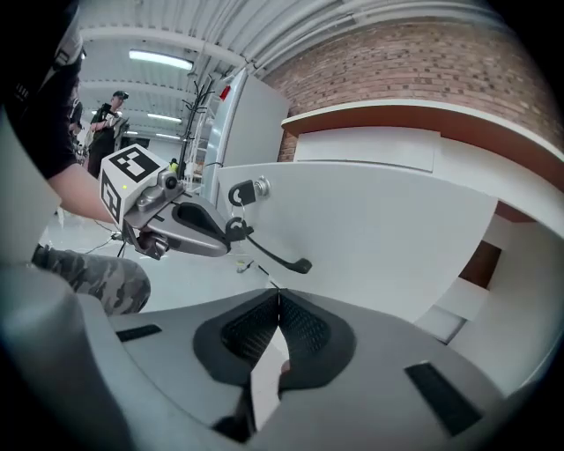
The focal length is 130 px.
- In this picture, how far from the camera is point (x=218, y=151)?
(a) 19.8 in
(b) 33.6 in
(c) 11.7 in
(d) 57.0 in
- (b) 33.6 in
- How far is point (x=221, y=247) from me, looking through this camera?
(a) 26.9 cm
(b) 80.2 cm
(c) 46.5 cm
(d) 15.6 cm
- (d) 15.6 cm
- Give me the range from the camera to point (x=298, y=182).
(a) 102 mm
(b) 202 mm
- (a) 102 mm
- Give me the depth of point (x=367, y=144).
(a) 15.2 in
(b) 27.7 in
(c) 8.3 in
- (c) 8.3 in
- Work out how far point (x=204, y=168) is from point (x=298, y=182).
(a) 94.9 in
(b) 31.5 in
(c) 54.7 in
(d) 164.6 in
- (c) 54.7 in
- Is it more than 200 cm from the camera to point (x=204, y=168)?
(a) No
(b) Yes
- (a) No
